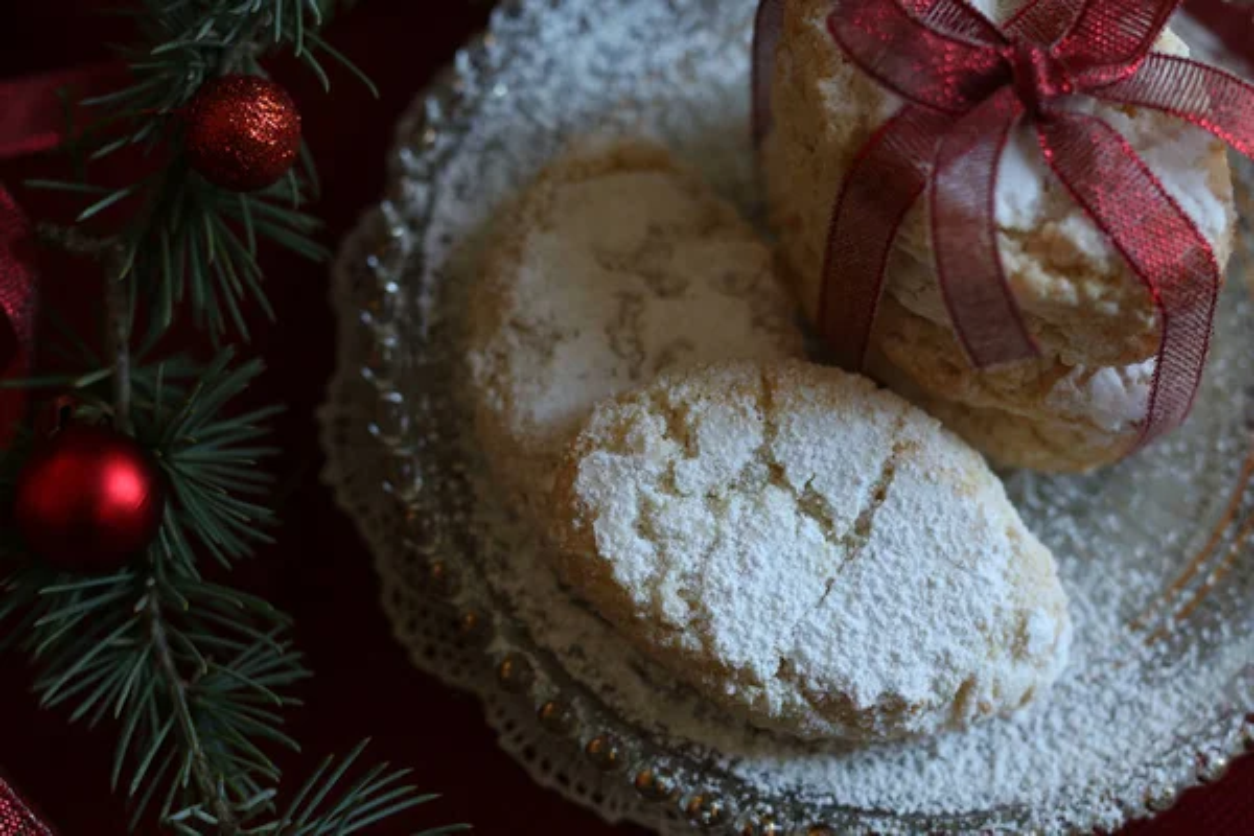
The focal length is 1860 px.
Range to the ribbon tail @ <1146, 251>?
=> Close to 24.0 cm.
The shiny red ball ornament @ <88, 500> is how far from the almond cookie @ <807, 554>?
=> That's roughly 9.7 cm.
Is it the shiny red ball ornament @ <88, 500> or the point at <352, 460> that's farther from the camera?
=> I'd go with the point at <352, 460>.
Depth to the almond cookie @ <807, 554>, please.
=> I'd estimate 25.6 cm.
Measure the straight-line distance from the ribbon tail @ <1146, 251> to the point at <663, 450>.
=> ~7.0 cm
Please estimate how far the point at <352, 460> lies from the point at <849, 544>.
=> I'd say 8.4 cm.
